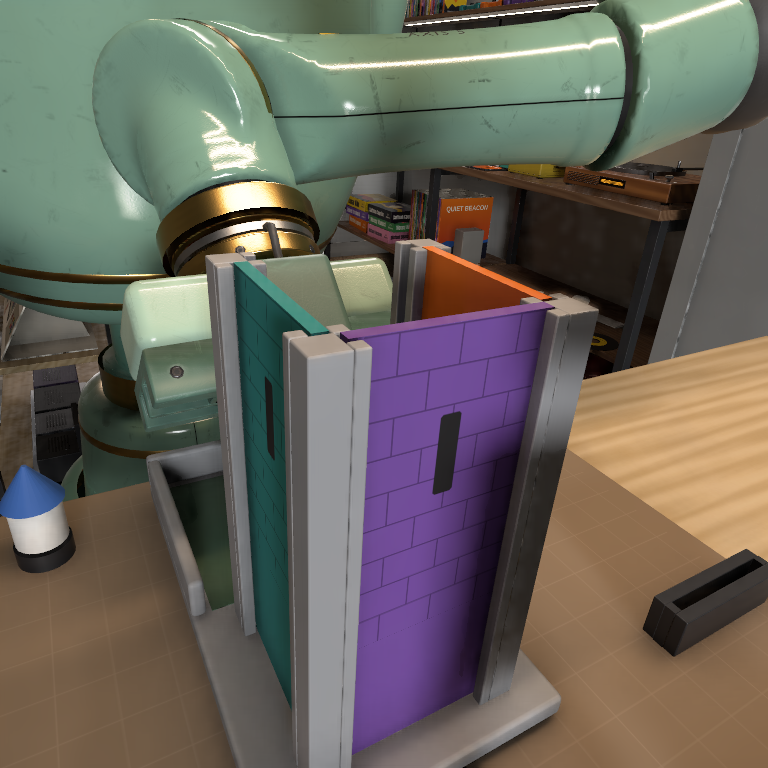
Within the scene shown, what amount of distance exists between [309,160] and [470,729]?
239 mm

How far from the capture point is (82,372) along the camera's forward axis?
2.000m

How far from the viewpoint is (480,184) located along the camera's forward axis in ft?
10.485

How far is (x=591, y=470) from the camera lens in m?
0.359

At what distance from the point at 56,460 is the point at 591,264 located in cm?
224.3

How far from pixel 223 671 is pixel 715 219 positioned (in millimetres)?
1689

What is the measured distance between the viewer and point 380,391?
0.128 m

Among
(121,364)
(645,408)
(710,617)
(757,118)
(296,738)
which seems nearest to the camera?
(296,738)

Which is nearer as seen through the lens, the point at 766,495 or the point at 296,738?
the point at 296,738

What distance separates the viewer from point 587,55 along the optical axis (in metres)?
0.262

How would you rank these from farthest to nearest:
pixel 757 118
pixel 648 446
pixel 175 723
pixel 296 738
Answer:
pixel 648 446 → pixel 757 118 → pixel 175 723 → pixel 296 738

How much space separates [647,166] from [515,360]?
6.862 feet

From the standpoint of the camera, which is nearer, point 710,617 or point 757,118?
point 710,617

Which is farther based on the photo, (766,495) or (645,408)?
(645,408)

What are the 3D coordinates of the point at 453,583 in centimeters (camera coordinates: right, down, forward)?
(2.1, 6.0, 17.3)

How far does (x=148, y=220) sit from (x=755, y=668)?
0.386m

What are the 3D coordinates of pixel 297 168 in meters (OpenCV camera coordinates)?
(-0.040, -0.100, 0.270)

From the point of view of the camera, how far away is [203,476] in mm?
312

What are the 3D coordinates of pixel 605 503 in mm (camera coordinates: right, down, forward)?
(126, 68, 330)

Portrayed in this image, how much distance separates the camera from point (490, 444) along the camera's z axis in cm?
15.4

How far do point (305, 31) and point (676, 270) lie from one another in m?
1.534

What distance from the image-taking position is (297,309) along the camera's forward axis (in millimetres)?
132

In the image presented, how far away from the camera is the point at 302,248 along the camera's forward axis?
23.6 cm
